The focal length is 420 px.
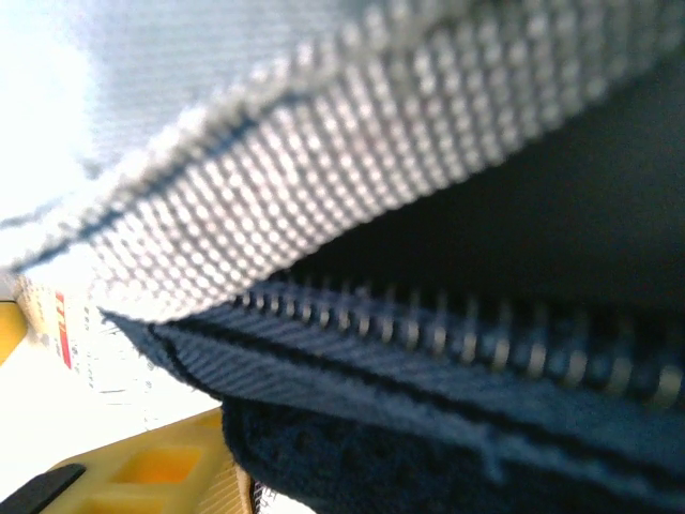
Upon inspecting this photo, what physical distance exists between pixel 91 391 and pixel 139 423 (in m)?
0.03

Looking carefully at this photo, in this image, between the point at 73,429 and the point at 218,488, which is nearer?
the point at 218,488

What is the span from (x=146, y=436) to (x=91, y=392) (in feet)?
0.40

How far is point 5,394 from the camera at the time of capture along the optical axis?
0.22 m

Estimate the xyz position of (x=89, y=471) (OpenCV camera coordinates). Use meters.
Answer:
(-0.038, 0.031, 0.062)

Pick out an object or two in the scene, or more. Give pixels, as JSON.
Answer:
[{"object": "zip", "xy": [428, 326]}]

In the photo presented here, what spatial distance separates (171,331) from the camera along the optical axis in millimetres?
70

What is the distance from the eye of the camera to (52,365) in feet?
0.60

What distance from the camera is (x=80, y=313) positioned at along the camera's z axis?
164 millimetres

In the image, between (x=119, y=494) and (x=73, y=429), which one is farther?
(x=73, y=429)

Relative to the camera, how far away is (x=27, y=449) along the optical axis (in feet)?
0.70

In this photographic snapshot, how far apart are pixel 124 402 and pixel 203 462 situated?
115 millimetres

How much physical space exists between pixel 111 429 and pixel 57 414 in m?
0.04

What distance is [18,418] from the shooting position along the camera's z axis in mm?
215

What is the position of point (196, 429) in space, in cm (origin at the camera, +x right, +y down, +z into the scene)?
(-2.6, 3.0, 7.5)

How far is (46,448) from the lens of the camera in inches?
7.91

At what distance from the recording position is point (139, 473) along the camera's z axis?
6.8 centimetres
